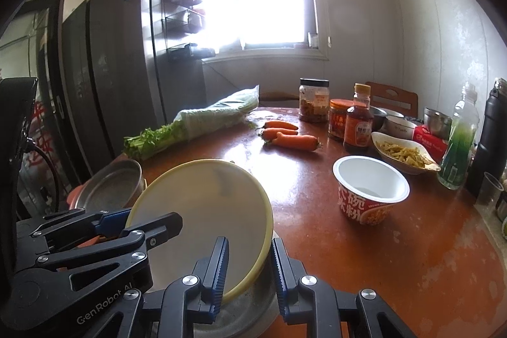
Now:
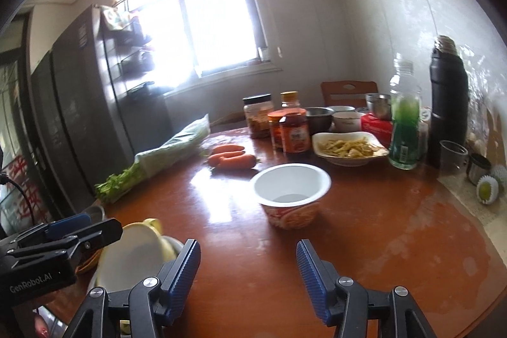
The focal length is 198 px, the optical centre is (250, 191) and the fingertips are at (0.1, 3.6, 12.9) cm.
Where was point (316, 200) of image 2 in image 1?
[399, 201]
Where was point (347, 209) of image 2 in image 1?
[409, 215]
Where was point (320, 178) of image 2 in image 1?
[398, 179]
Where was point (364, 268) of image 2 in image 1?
[427, 274]
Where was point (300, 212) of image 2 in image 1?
[383, 209]
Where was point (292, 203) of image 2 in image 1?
[378, 199]
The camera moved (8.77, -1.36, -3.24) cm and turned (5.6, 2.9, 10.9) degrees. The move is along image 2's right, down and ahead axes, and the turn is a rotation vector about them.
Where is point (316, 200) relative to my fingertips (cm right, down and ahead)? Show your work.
Match in image 1: (399, 201)
Lens distortion: too large to triangulate
Depth by eye ≈ 21.6 cm
Right of the camera ≈ 7.4 cm
Down from the camera ≈ 1.1 cm
Offset = (right, down, depth) - fingertips = (7.4, 1.1, 21.6) - (0.1, 3.6, 12.9) = (7.3, -2.5, 8.7) cm
If I closed now, would that point be between the fingertips? no
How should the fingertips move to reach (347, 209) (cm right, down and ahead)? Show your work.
Match in image 1: (409, 215)
Lens distortion: too large to triangulate
Depth by eye ≈ 26.4 cm
Right of the camera ≈ 14.3 cm
Down from the camera ≈ 2.6 cm
Offset = (right, down, depth) - fingertips = (14.3, 2.6, 26.4) - (0.1, 3.6, 12.9) = (14.2, -1.0, 13.5) cm
If I closed now, would that point be between the fingertips? no
